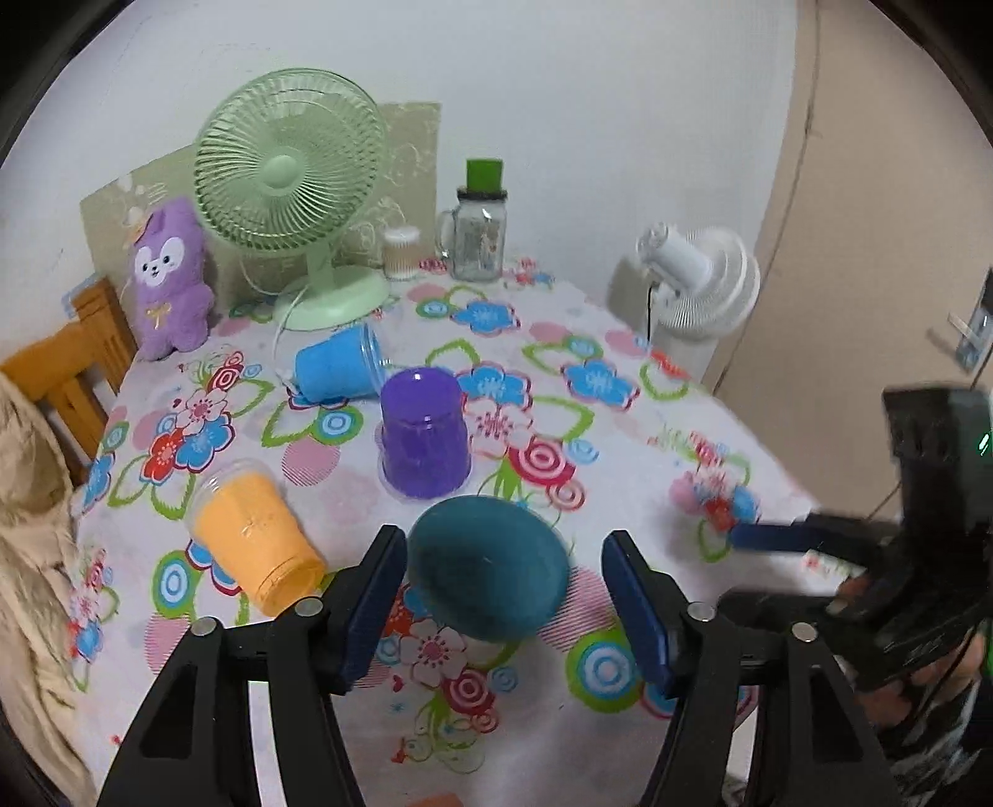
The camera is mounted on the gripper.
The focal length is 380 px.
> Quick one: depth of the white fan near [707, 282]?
67.8 centimeters
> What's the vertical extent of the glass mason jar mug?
13.1 centimeters
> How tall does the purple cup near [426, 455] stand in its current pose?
8.1 centimeters
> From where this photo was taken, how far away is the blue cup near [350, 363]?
30.3 centimeters
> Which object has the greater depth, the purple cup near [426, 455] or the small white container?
The small white container
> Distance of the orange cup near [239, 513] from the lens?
18.3 centimeters
